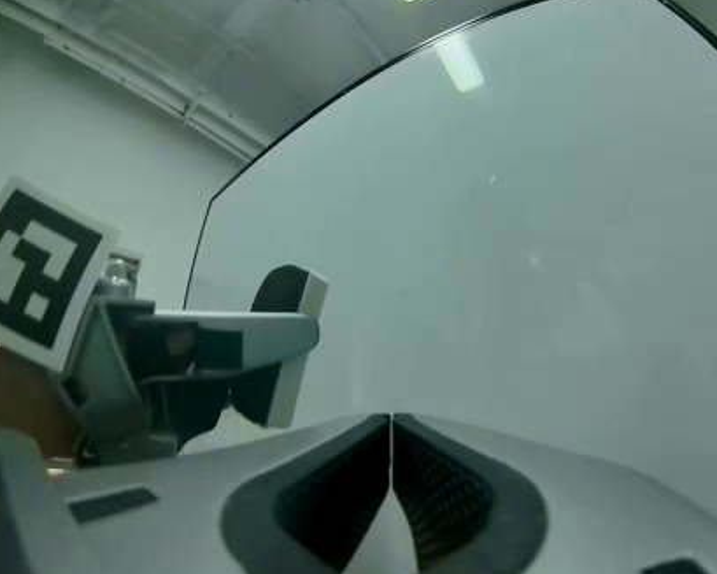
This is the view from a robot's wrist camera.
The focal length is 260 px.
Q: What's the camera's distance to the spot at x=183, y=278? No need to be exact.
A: 1660 mm
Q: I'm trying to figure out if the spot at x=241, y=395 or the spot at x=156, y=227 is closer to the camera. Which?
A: the spot at x=241, y=395
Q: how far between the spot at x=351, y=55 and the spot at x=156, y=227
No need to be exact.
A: 1830 mm
